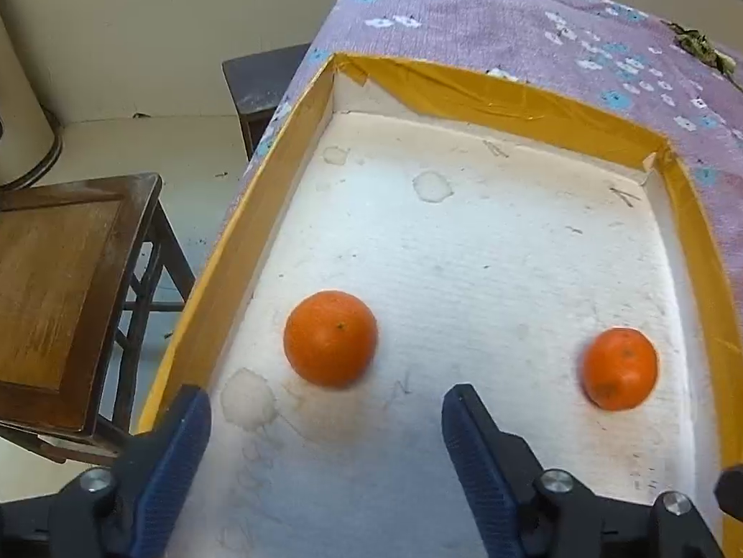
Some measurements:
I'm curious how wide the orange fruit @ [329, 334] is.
1.3 inches
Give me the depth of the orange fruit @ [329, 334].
5.9 inches
